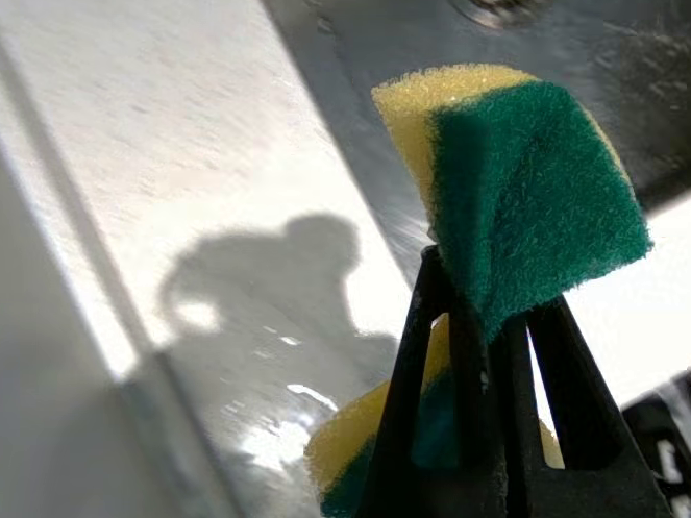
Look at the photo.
Between the spot at pixel (362, 334) and the spot at pixel (351, 90), the object deeper in the scene is the spot at pixel (351, 90).
Checking the spot at pixel (101, 508) against the spot at pixel (34, 152), the one with less depth is the spot at pixel (101, 508).
The picture puts the spot at pixel (246, 170) at a depth of 449 millimeters.
distance from the spot at pixel (146, 141) to the spot at pixel (132, 171) is roughly 21 millimeters
The distance between the lens and the spot at pixel (146, 141) is 454 millimeters.
